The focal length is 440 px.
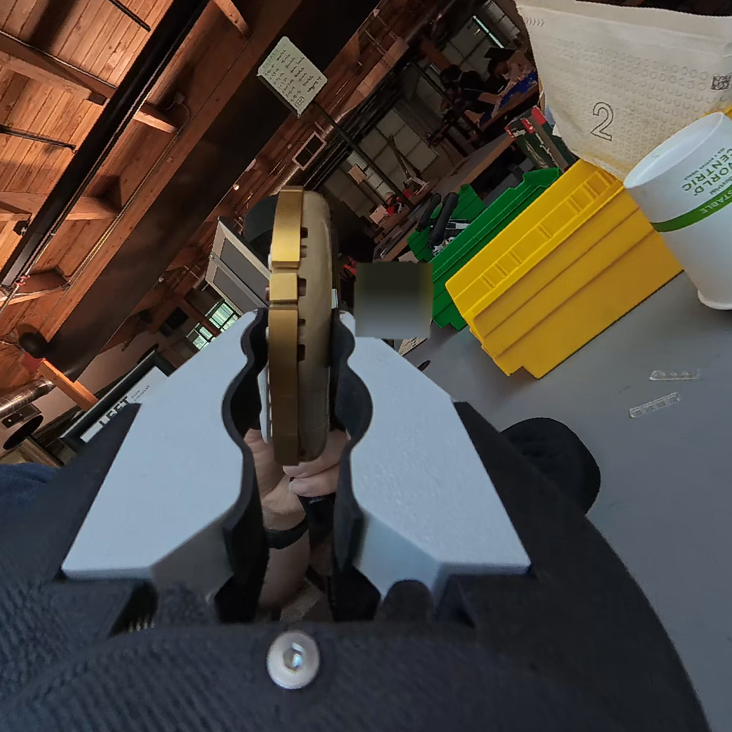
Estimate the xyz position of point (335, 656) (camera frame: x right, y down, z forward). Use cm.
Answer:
(-0.4, 3.3, 5.2)

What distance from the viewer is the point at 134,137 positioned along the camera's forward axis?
4.474 metres

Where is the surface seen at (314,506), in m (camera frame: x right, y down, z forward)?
(-0.033, 0.083, 0.266)

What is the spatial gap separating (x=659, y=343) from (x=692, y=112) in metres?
0.200

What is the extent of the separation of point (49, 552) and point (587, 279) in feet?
1.575

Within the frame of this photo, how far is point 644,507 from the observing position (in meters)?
0.305

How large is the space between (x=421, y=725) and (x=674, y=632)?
0.256 metres

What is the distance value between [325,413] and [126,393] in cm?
83.3

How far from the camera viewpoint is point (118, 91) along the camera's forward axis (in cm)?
324.2

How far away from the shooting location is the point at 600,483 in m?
0.342

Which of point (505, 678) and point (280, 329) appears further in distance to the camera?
point (280, 329)

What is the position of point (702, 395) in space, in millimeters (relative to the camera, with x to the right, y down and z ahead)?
(219, 19, 337)

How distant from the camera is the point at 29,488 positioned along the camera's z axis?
365mm

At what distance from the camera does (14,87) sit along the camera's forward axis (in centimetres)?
280.5

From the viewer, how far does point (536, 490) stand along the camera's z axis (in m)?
0.081

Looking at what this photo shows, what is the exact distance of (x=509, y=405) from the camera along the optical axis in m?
0.506

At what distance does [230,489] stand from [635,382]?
39.4 cm

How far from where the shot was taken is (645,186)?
1.076ft

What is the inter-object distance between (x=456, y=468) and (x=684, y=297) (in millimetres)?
437
